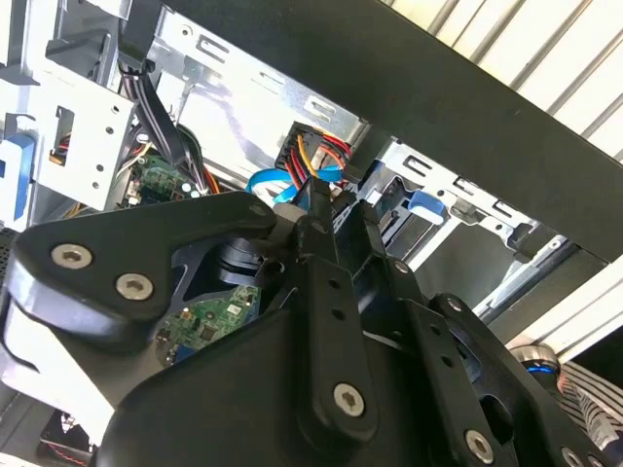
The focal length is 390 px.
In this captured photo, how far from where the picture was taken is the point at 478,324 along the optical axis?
11.7 cm

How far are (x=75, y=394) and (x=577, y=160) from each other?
0.581 ft

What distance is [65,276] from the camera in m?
0.07

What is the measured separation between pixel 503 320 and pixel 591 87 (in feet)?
0.75

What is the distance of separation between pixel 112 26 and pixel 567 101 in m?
0.33

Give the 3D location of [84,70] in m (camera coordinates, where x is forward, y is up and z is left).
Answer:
(0.177, 0.075, 0.105)

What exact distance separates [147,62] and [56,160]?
2.42 inches

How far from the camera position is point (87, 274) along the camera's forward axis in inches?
2.71

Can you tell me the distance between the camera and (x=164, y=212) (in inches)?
3.72

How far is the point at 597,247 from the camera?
6.71 inches

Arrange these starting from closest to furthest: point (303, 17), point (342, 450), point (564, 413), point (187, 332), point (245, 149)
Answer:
point (342, 450)
point (564, 413)
point (303, 17)
point (245, 149)
point (187, 332)

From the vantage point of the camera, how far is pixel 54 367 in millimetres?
67

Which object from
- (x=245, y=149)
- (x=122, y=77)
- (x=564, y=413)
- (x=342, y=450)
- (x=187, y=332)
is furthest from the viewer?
(x=187, y=332)

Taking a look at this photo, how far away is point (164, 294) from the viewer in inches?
2.89

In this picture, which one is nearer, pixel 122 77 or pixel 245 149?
pixel 122 77

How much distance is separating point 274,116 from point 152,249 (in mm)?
262

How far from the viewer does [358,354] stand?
0.249ft

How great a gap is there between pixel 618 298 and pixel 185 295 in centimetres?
47.9

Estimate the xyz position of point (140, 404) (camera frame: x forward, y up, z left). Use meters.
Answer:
(0.057, -0.026, 0.025)

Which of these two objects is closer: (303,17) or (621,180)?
(303,17)

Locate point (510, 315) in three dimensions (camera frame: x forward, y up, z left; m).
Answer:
(0.197, -0.044, -0.103)

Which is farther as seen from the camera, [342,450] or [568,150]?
[568,150]

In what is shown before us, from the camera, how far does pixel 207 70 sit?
0.30 meters
